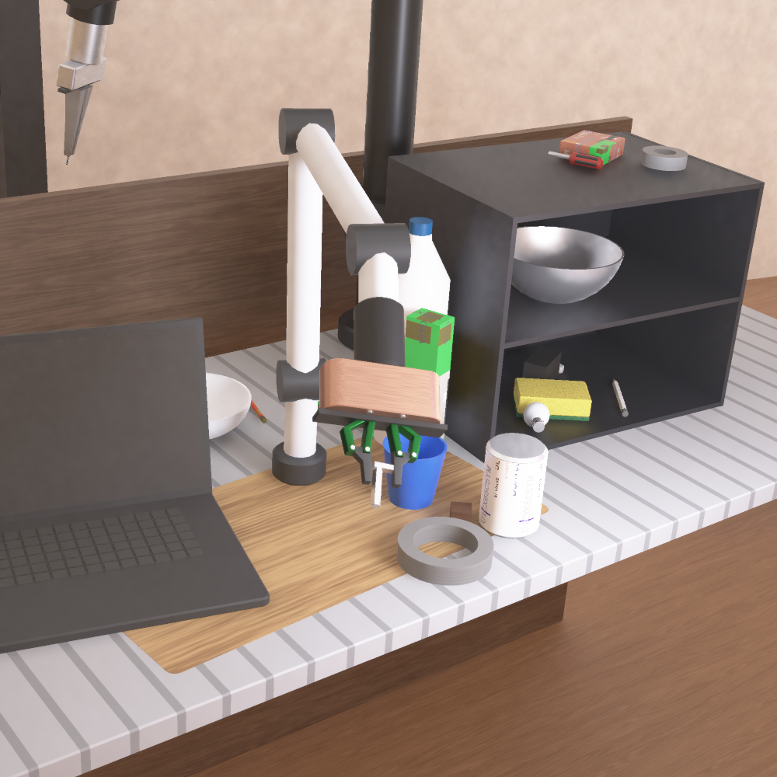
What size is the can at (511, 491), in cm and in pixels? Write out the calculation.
Physical span ≈ 12.6 cm
Opposite edges: (507, 538), (518, 433)
Span in the image = √((518 - 507)² + (538 - 433)²) = 106 px
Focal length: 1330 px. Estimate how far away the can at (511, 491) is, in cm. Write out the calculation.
Depth = focal length · physical span / span in the image = 1330 · 12.6 / 106 = 158.1 cm
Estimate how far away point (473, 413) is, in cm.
178.6
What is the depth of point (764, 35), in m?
4.736
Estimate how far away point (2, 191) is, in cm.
266.4
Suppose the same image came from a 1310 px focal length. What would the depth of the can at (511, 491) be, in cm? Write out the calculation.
Depth = focal length · physical span / span in the image = 1310 · 12.6 / 106 = 155.7 cm
